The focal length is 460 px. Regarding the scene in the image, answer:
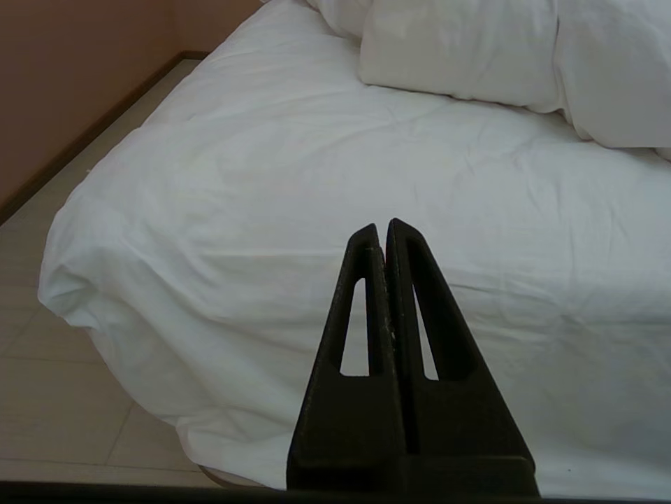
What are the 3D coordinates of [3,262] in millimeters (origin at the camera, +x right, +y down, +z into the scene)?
(-802, 27, 1111)

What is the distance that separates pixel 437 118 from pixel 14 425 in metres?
0.86

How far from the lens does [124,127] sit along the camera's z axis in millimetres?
1752

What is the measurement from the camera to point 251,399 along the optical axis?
0.40 m

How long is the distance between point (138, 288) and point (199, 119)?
0.603 feet

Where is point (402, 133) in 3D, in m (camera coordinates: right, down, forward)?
(0.063, -0.112, 0.436)

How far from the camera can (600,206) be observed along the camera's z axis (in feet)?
1.18

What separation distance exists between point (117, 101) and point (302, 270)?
178.0 cm

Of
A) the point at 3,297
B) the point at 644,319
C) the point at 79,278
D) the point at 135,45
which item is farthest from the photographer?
the point at 135,45

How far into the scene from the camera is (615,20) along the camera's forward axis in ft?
1.21

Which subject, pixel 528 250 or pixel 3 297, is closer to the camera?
pixel 528 250

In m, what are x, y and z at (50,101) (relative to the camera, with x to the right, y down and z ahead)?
(-0.872, -0.460, 1.412)

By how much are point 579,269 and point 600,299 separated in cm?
2.7

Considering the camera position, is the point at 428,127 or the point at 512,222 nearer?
the point at 512,222

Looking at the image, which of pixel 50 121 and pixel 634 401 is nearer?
pixel 634 401

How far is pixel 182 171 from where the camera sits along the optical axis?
0.38 metres

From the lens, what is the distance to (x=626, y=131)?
0.40 m

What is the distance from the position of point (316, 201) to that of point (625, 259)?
0.23 meters

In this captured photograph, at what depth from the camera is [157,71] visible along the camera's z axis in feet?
6.98

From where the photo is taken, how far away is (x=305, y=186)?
37.1 cm

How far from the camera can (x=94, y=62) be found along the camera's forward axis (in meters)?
1.63

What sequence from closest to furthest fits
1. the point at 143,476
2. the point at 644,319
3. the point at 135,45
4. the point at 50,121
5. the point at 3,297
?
the point at 644,319
the point at 143,476
the point at 3,297
the point at 50,121
the point at 135,45

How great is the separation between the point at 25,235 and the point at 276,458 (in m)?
1.08
